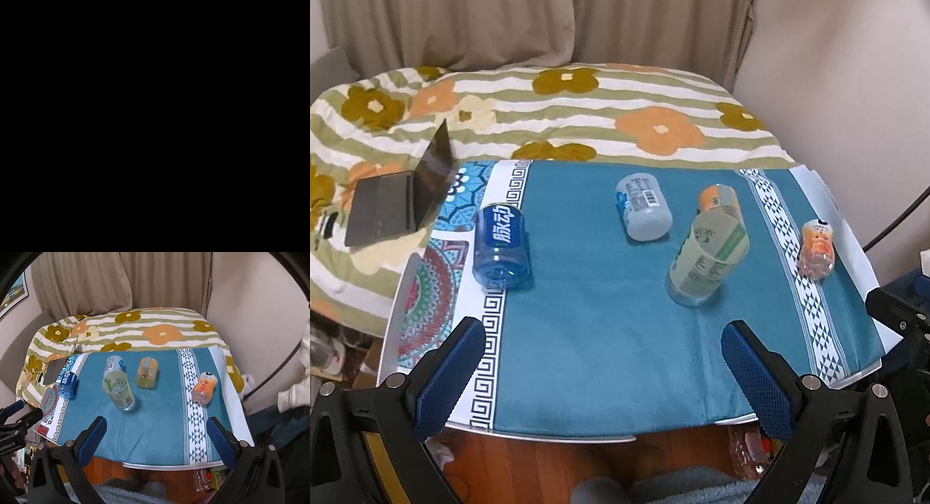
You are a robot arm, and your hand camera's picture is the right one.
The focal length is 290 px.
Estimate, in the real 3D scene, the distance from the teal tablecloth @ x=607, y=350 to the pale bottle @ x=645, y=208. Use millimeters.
169

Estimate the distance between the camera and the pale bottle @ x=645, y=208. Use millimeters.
340

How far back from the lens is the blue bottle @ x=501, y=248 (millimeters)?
286

